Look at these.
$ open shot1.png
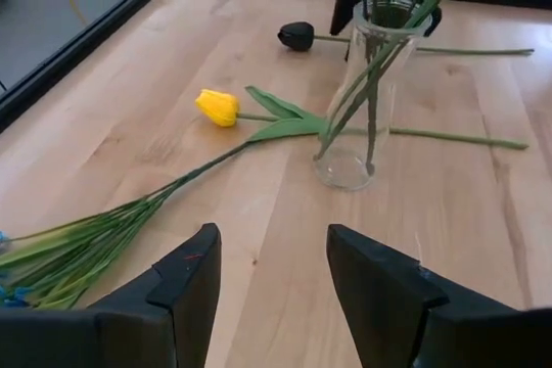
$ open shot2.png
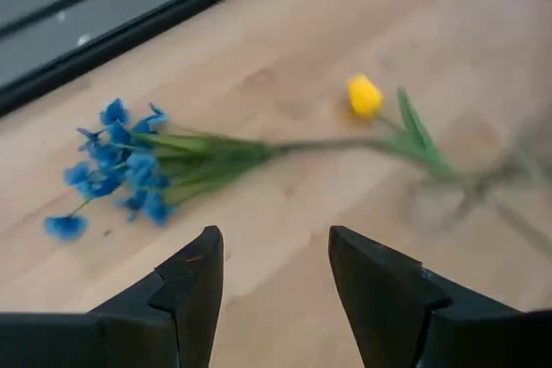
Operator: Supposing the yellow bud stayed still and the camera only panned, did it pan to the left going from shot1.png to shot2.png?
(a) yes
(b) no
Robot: a
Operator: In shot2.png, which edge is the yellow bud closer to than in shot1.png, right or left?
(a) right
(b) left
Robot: a
